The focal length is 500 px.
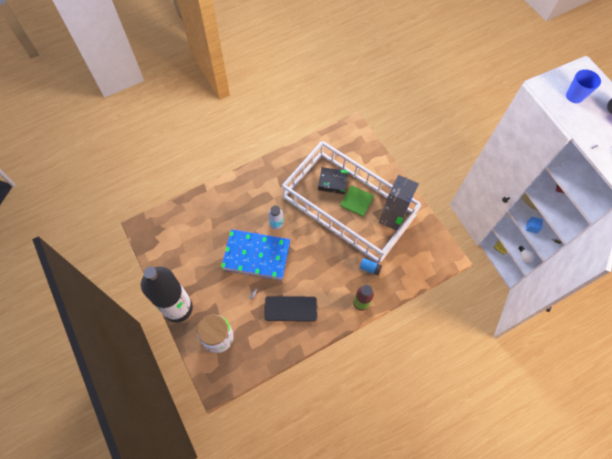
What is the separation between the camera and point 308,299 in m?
1.469

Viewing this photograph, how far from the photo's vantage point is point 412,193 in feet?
4.632

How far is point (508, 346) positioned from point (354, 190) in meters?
1.274

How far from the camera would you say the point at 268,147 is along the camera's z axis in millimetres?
2800

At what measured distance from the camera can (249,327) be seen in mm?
1440

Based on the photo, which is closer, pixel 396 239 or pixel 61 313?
pixel 61 313

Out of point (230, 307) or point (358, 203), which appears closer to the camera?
point (230, 307)

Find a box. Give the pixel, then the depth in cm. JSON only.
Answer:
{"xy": [333, 181], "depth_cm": 161.3}

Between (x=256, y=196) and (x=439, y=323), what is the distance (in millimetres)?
1247

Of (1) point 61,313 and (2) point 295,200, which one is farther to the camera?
(2) point 295,200

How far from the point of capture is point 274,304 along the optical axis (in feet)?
4.794

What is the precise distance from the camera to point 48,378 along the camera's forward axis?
2261 mm

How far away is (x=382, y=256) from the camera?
4.999 ft

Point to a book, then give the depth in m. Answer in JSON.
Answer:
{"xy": [255, 255], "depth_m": 1.505}

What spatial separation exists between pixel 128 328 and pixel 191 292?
713 millimetres

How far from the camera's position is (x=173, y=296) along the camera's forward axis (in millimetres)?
1264

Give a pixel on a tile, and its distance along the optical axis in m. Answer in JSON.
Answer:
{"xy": [357, 201], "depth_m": 1.606}

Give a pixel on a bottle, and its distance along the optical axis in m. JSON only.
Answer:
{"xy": [275, 217], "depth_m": 1.505}

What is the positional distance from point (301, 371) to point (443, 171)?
131.9 centimetres

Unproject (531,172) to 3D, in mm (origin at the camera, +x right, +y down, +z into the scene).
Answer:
(866, -221, 1963)

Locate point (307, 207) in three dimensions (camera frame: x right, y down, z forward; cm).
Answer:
(0.6, -6.8, 155.6)
